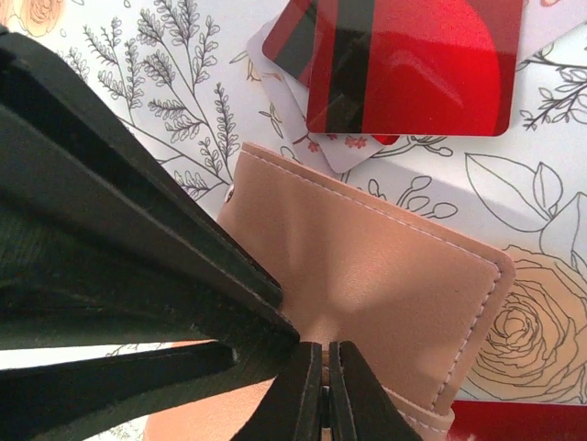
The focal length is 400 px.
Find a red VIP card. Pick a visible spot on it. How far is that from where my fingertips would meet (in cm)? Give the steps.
Where the fingertips would meet: at (330, 364), depth ≈ 9.5 cm
Red VIP card: at (414, 66), depth ≈ 10.3 cm
Ahead = object depth - fingertip depth = 10.3 - 9.5 = 0.8 cm
Right of the fingertips ≈ 2.2 cm
Down from the fingertips ≈ -7.5 cm
Total distance = √(ahead² + right² + down²) = √(0.8² + 2.2² + (-7.5)²) = 7.9 cm
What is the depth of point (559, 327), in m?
0.093
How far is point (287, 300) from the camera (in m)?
0.106
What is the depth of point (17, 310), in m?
0.084
